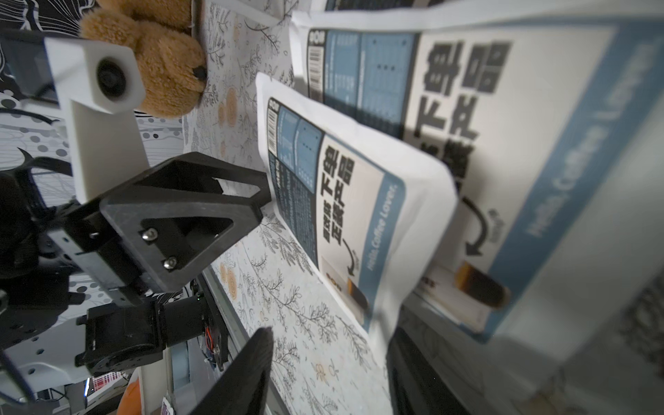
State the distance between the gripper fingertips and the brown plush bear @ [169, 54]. Approx. 14.6 inches.
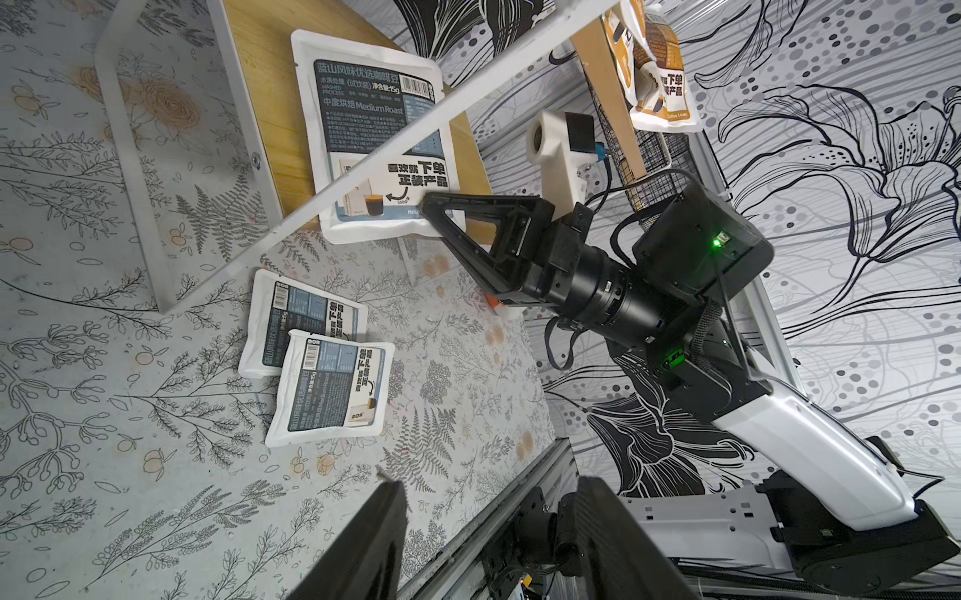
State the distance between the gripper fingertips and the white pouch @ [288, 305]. Approx. 12.3 inches.
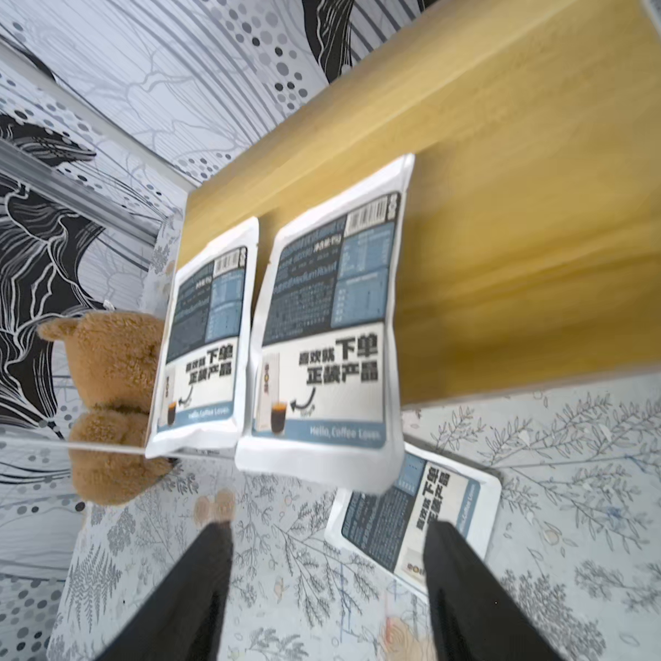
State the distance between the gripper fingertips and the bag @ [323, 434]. Approx. 1.9 inches.
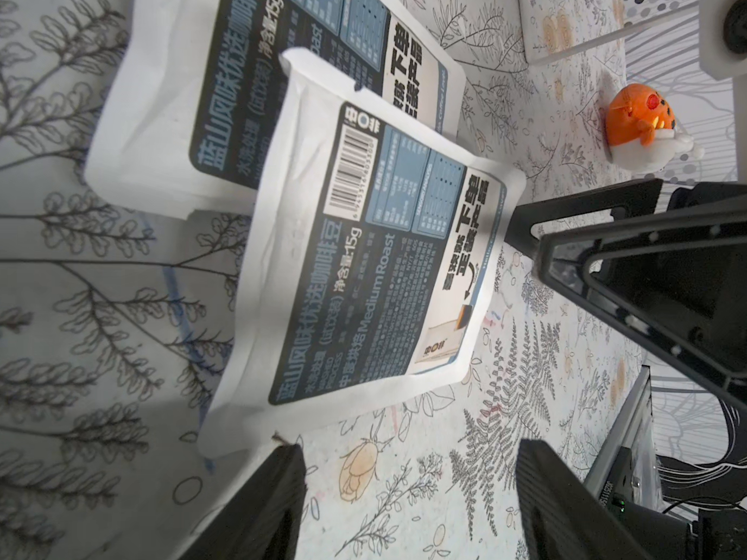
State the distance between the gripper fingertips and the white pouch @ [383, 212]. Approx. 2.4 inches.
